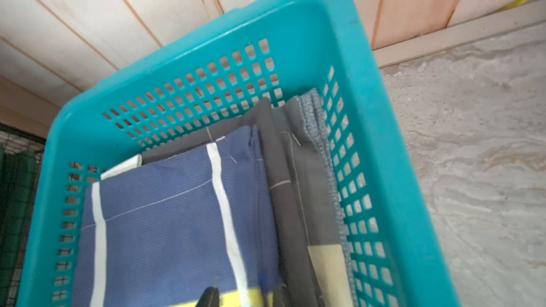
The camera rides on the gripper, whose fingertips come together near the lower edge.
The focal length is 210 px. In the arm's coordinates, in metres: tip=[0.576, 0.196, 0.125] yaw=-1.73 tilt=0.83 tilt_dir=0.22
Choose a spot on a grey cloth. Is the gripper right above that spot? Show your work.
Grey cloth: at (295, 166)
Spot straight below the gripper: (271, 287)
Error right in the picture ≈ 0.017 m
Error up in the picture ≈ 0.072 m
Picture right, in the arm's axes = (cos(yaw), sin(yaw)) = (cos(-1.73), sin(-1.73)) = (-0.159, -0.987)
Picture up, in the arm's axes = (-sin(yaw), cos(yaw)) = (0.987, -0.159)
Move = error right * picture right + error up * picture up = 0.017 * (-0.159, -0.987) + 0.072 * (0.987, -0.159) = (0.068, -0.028) m
Target = tip + move = (0.576, 0.196) + (0.068, -0.028) = (0.644, 0.168) m
Distance to move = sqrt(0.068^2 + (-0.028)^2) = 0.074 m
Lined up (within 0.02 m)? 0.074 >= 0.02, so no
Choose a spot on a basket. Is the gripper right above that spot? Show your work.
Basket: at (276, 48)
Spot straight below the gripper: (271, 287)
Error right in the picture ≈ 0.014 m
Error up in the picture ≈ 0.139 m
Picture right, in the arm's axes = (cos(yaw), sin(yaw)) = (cos(-1.73), sin(-1.73)) = (-0.159, -0.987)
Picture up, in the arm's axes = (-sin(yaw), cos(yaw)) = (0.987, -0.159)
Move = error right * picture right + error up * picture up = 0.014 * (-0.159, -0.987) + 0.139 * (0.987, -0.159) = (0.135, -0.036) m
Target = tip + move = (0.576, 0.196) + (0.135, -0.036) = (0.711, 0.160) m
Distance to move = sqrt(0.135^2 + (-0.036)^2) = 0.140 m
Lined up (within 0.02 m)? 0.140 >= 0.02, so no
